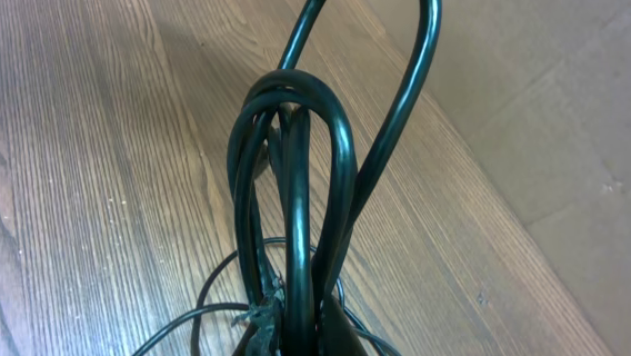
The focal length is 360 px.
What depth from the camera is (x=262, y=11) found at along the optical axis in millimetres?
533

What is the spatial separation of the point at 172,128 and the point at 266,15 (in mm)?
256

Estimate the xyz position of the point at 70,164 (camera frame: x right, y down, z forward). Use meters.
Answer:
(-0.222, -0.013, 0.321)

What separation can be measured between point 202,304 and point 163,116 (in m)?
0.201

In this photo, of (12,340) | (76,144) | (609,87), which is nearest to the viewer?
(12,340)

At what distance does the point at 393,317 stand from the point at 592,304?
275 mm

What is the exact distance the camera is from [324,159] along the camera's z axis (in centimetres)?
42.6

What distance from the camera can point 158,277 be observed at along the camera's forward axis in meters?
0.299

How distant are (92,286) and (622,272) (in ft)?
1.763

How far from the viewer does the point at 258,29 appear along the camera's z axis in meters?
0.509

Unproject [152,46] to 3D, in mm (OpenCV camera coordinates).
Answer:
(-195, -157, 427)

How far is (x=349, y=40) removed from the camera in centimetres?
57.1

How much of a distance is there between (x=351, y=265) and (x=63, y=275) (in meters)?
0.250

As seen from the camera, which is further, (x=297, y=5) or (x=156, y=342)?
(x=297, y=5)

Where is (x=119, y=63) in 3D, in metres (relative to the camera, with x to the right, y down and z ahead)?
(-0.218, -0.127, 0.396)

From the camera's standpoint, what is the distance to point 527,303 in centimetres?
42.2

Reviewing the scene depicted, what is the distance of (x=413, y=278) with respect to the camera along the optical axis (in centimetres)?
38.5

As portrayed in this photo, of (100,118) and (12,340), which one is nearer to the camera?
(12,340)

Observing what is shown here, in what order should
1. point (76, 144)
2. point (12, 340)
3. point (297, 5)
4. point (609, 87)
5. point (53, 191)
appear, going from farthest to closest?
point (297, 5)
point (609, 87)
point (76, 144)
point (53, 191)
point (12, 340)

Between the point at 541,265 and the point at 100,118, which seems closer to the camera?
the point at 100,118

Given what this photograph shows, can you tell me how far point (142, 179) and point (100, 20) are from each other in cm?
22.3

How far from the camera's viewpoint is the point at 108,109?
362 millimetres

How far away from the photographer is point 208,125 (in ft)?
1.296
